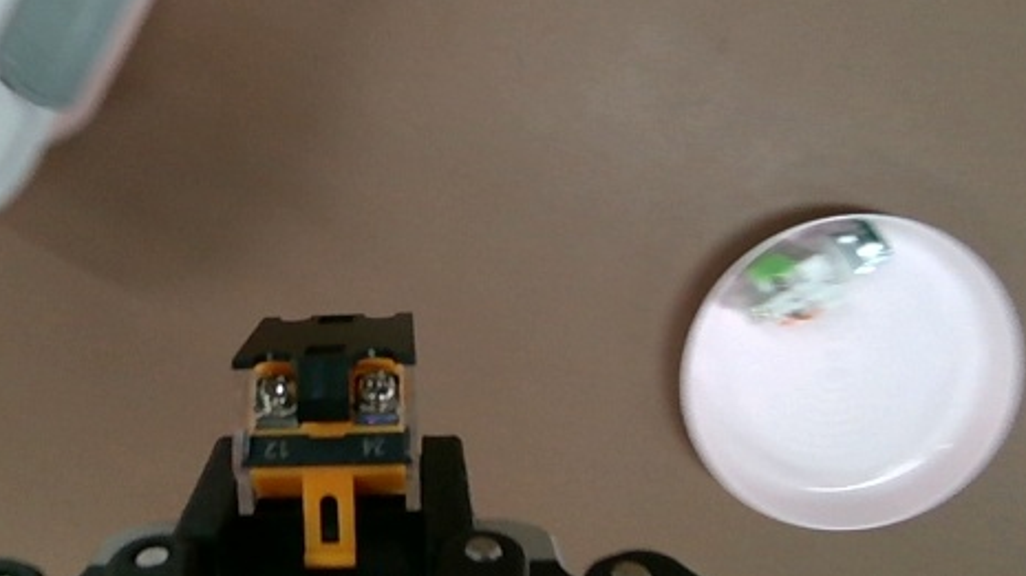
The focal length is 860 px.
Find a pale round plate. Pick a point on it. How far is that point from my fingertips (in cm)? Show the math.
Where the fingertips would meet: pixel (337, 482), depth ≈ 16.4 cm
Pale round plate: pixel (857, 416), depth ≈ 49.0 cm
Forward = object depth − fingertip depth = 49.0 − 16.4 = 32.6 cm
Right of the fingertips ≈ 27.9 cm
Down from the fingertips ≈ 8.2 cm
Total distance = √(forward² + right² + down²) = √(32.6² + 27.9² + 8.2²) = 43.7 cm
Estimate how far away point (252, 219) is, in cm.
48.6
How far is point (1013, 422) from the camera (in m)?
0.49
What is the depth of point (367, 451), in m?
0.12
